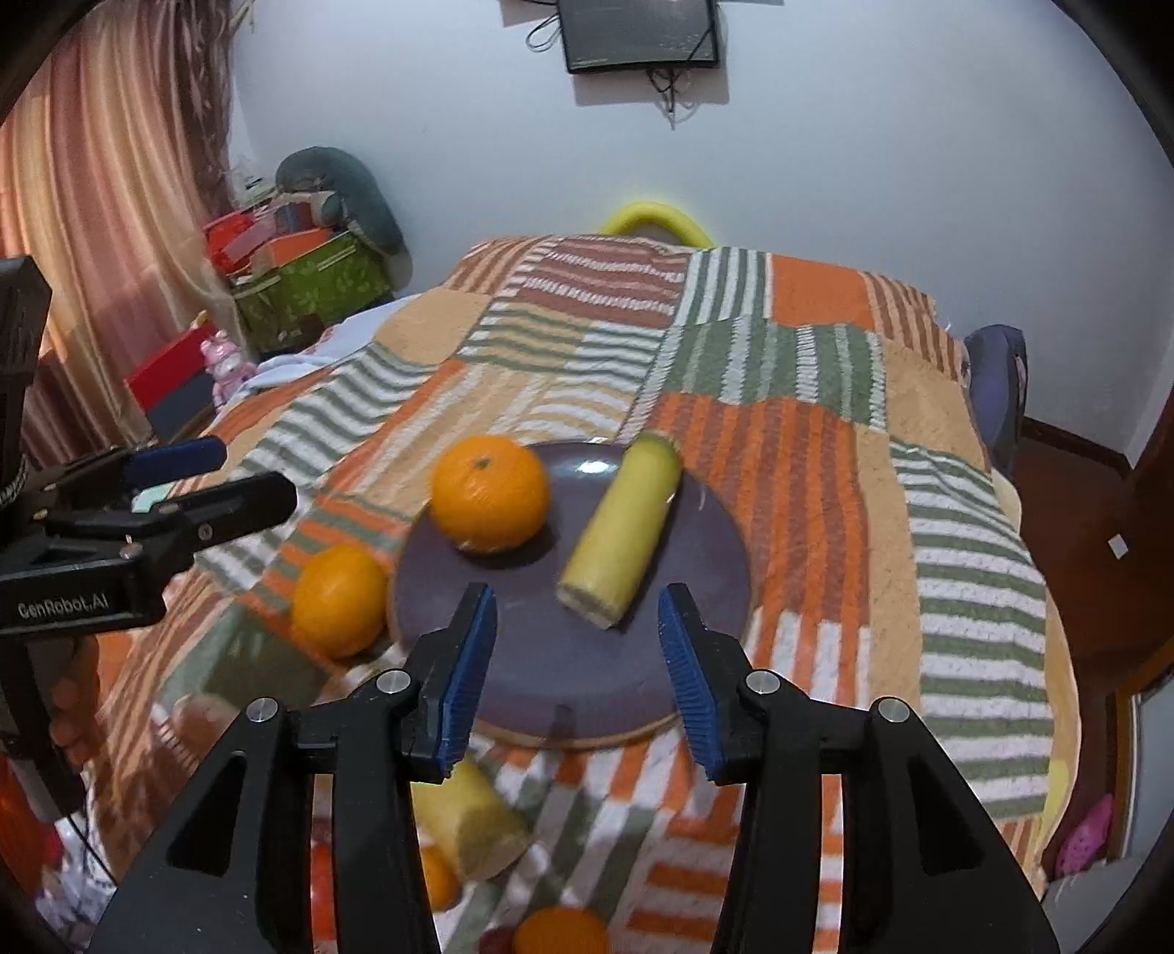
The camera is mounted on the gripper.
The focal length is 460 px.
(1) Would carrying the patchwork striped cloth at [805, 389] to the purple plate at [569, 684] move it farther from the camera or closer to the camera?
Solution: Closer.
(2) To get the patchwork striped cloth at [805, 389] over to the large orange at [491, 494], would it have to go right or left in the image?
Solution: Left.
(3) Which horizontal direction does the purple plate at [569, 684] take toward the patchwork striped cloth at [805, 389] in this image, right or left?
Solution: Right.
(4) To drag the purple plate at [569, 684] across to the large orange at [491, 494], does it go up or down in the image?
Solution: Up.
(5) if the fingers only open to 100 millimeters, is the large orange at [491, 494] too wide for them? Reply YES or NO.
Solution: NO.
(6) To drag the patchwork striped cloth at [805, 389] across to the purple plate at [569, 684], does it go up or down in the image?
Solution: Down.
